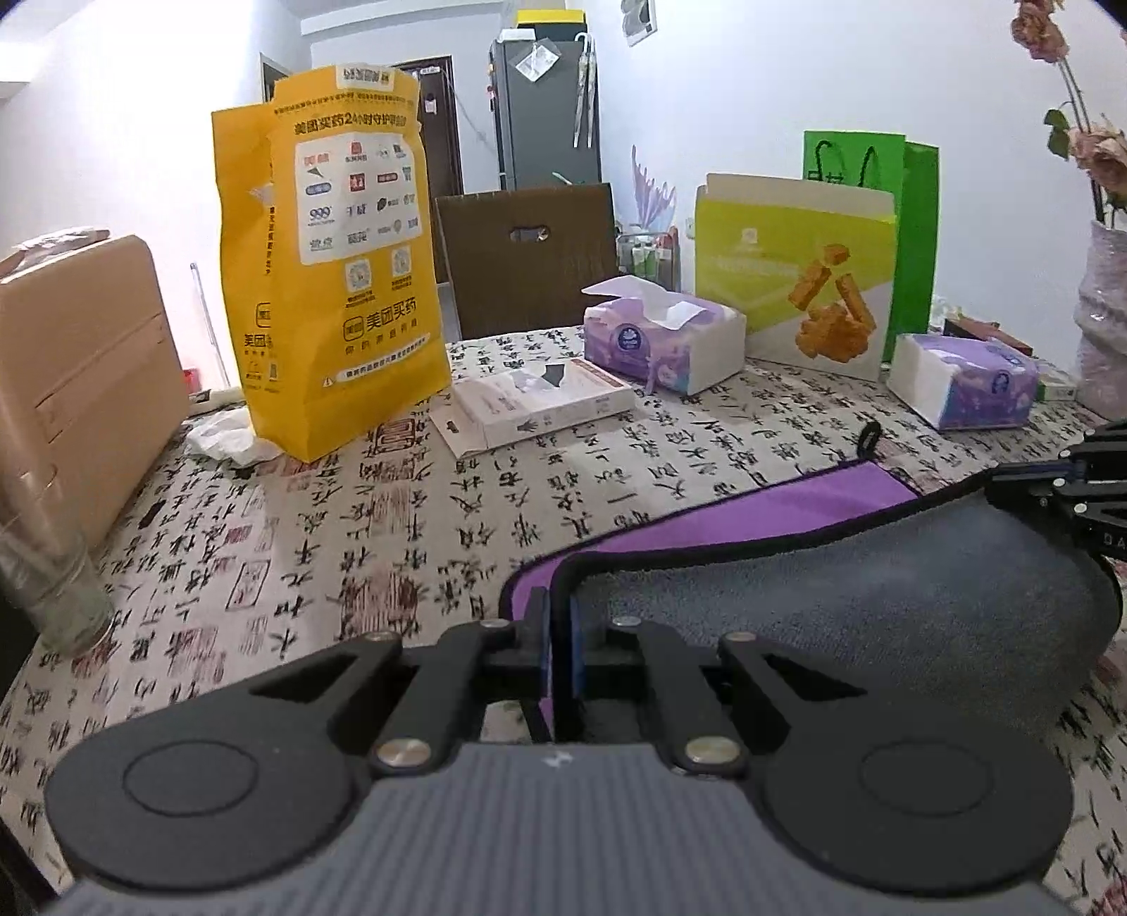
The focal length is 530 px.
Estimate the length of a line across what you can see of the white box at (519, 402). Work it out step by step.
Actual size ≈ 15.7 cm
Opposite edges: (435, 426), (612, 376)
Apparent size = √((612 − 435)² + (426 − 376)²) = 184 px
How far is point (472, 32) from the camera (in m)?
3.271
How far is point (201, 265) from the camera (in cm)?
204.0
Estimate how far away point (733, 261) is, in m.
0.485
